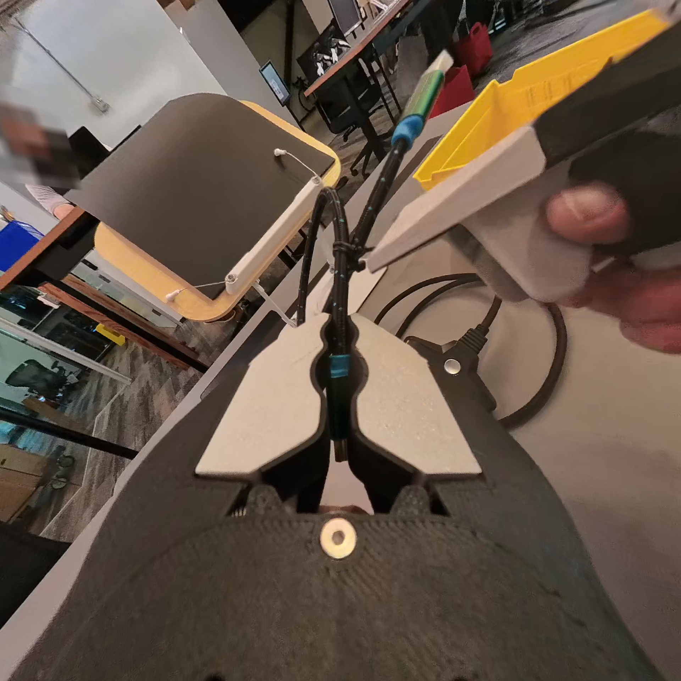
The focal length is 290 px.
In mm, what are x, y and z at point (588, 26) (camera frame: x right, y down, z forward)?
(1740, -2200, 2004)

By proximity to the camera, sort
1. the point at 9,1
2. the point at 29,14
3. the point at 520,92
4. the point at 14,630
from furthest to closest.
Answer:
the point at 29,14, the point at 9,1, the point at 14,630, the point at 520,92

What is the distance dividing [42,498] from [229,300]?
14.334ft

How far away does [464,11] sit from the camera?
286.1 cm

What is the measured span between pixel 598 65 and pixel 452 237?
0.451 m

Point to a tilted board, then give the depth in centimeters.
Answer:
(192, 192), 42.8 centimeters

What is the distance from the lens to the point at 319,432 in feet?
0.236

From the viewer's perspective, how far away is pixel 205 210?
0.418 m

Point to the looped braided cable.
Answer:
(340,265)

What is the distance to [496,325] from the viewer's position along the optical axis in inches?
12.33

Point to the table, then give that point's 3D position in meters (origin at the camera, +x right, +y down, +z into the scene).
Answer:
(609, 461), at (0.189, 0.085, 0.201)

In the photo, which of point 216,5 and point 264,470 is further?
point 216,5

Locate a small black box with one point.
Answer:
[454, 372]

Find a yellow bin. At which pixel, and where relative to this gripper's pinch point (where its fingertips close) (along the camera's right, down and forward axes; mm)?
[515,108], offset (267, -343, 293)

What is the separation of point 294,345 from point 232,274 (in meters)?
0.314

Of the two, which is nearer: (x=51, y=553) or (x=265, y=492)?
(x=265, y=492)

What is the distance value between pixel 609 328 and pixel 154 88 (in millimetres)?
5180

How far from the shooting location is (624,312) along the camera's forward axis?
118 mm

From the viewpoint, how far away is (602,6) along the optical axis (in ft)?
6.767

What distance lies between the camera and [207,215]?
0.414m

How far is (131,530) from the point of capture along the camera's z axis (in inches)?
2.12

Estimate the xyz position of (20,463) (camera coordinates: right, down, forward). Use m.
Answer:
(-3.044, 1.167, 2.714)
